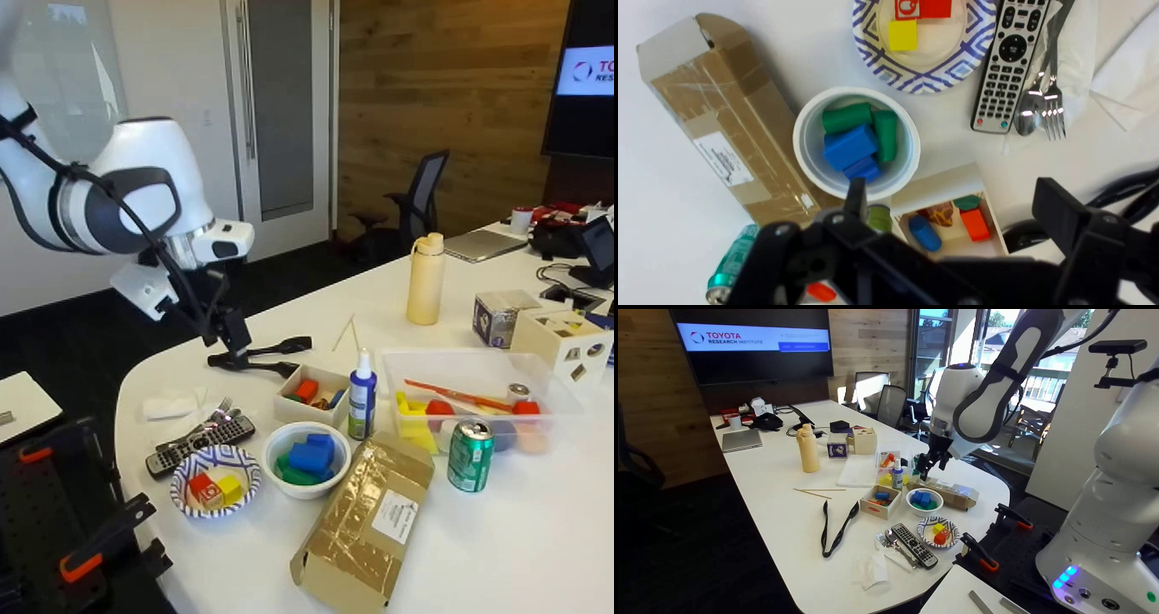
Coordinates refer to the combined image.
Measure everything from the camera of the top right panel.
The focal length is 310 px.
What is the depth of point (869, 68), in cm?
38.4
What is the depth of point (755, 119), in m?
0.353
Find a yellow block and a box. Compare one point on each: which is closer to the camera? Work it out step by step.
Yellow block: at (903, 35), depth: about 34.3 cm
Box: at (940, 186), depth: about 41.1 cm
Compare the depths: 34.3 < 41.1
Answer: yellow block
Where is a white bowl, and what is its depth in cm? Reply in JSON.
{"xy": [909, 169], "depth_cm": 36.7}
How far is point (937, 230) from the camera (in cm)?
49.0
